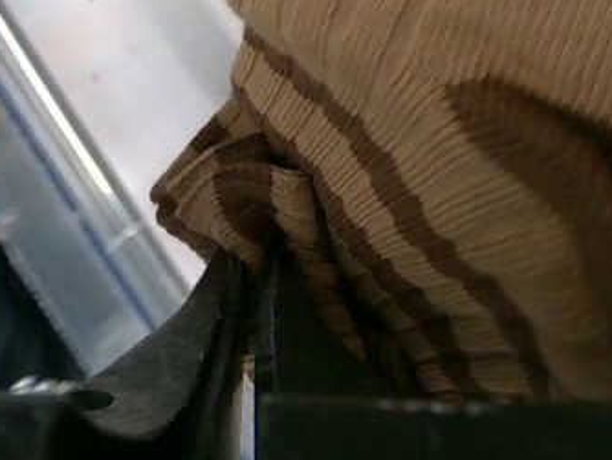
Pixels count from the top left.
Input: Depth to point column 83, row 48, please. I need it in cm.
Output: 21.1 cm, roughly.
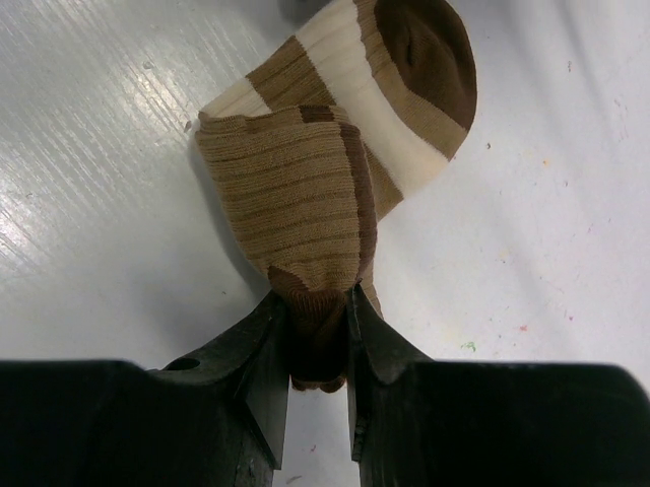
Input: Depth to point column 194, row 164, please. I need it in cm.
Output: 14.2 cm, roughly.
